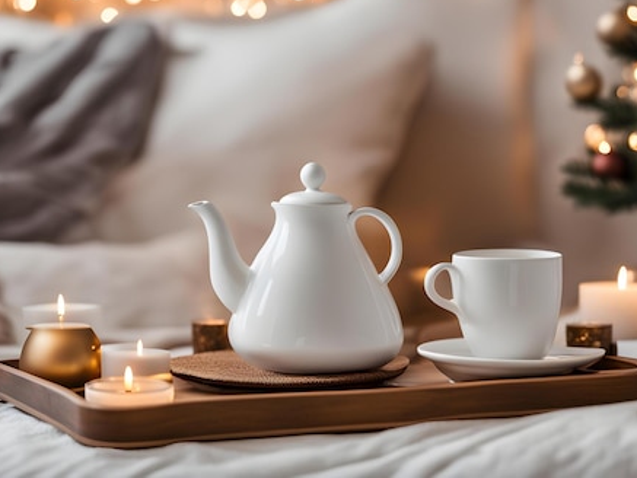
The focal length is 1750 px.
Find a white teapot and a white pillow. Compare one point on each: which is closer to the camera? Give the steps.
White teapot: at (308, 286), depth ≈ 132.4 cm
White pillow: at (271, 118), depth ≈ 226.5 cm
Depths: 132.4 < 226.5
Closer to the camera: white teapot
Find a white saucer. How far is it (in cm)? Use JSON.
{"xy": [502, 367], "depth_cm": 132.0}
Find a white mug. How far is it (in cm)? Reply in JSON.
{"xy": [503, 299], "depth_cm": 134.9}
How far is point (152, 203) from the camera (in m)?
2.274
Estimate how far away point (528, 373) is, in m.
1.331
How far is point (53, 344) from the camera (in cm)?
137.4
